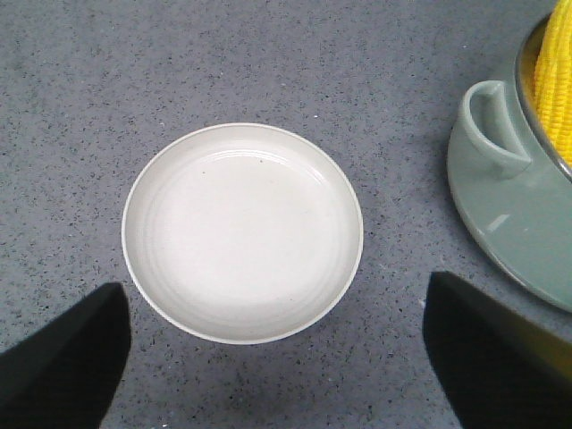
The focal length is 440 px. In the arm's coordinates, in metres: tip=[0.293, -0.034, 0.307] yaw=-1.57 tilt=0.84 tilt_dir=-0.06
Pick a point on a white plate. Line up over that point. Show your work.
White plate: pixel (243, 225)
Going straight down, the gripper lands at: (245, 375)
Offset right in the image ≈ -0.006 m
Offset up in the image ≈ 0.116 m
Image right, in the arm's axes = (cos(yaw), sin(yaw)) = (cos(-1.57), sin(-1.57)) = (0.001, -1.000)
Image up, in the arm's axes = (-sin(yaw), cos(yaw)) = (1.000, 0.001)
Move = offset right × image right + offset up × image up = -0.006 × (0.001, -1.000) + 0.116 × (1.000, 0.001) = (0.116, 0.006) m
New position = tip + move = (0.293, -0.034) + (0.116, 0.006) = (0.409, -0.028) m
Length of the move = √(0.116² + 0.006²) = 0.116 m
Lined up to begin with (within 0.02 m)? 0.116 ≥ 0.02, so no
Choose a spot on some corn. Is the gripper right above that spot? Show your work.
Corn: pixel (552, 71)
Going straight down, the gripper lands at: (245, 375)
Offset right in the image ≈ 0.206 m
Offset up in the image ≈ 0.193 m
Image right, in the arm's axes = (cos(yaw), sin(yaw)) = (cos(-1.57), sin(-1.57)) = (0.001, -1.000)
Image up, in the arm's axes = (-sin(yaw), cos(yaw)) = (1.000, 0.001)
Move = offset right × image right + offset up × image up = 0.206 × (0.001, -1.000) + 0.193 × (1.000, 0.001) = (0.193, -0.206) m
New position = tip + move = (0.293, -0.034) + (0.193, -0.206) = (0.486, -0.240) m
Length of the move = √(0.193² + (-0.206)²) = 0.282 m
Lined up (within 0.02 m)? 0.282 ≥ 0.02, so no
